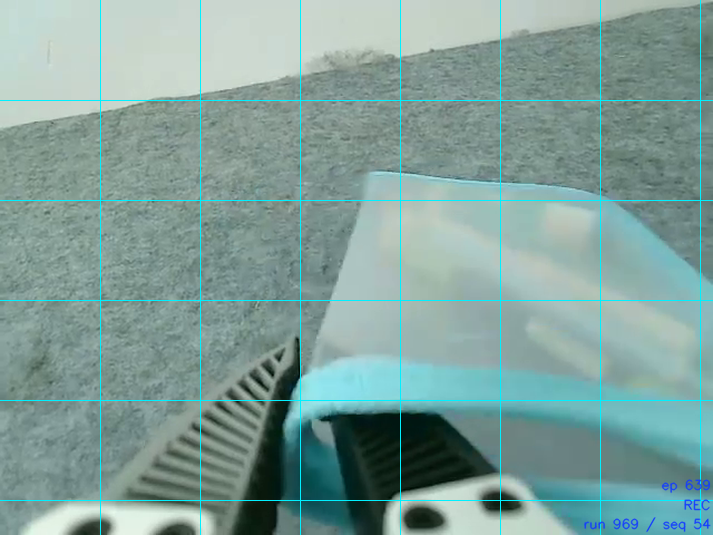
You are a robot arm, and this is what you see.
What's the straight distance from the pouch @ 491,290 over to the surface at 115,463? 16.7 cm
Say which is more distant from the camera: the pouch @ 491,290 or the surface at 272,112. the surface at 272,112
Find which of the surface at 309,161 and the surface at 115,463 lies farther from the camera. the surface at 309,161
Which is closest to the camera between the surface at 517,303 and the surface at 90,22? the surface at 517,303
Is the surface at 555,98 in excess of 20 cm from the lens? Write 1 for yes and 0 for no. 1
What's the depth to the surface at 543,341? 19.7 cm
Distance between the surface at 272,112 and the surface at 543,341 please 25.1 cm
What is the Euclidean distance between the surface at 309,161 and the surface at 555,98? 16.5 cm
